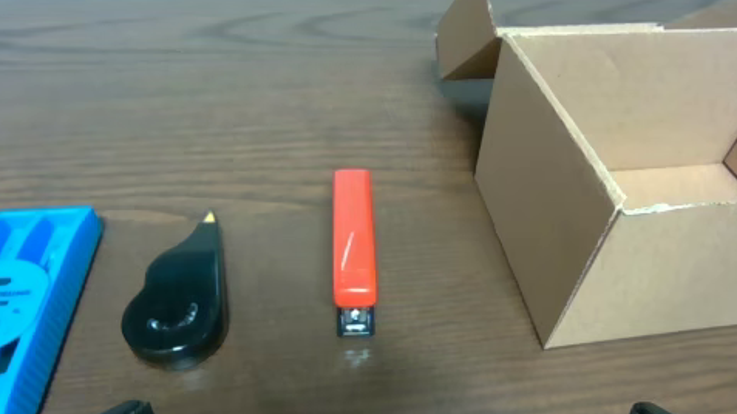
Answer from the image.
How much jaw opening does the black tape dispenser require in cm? 5.6 cm.
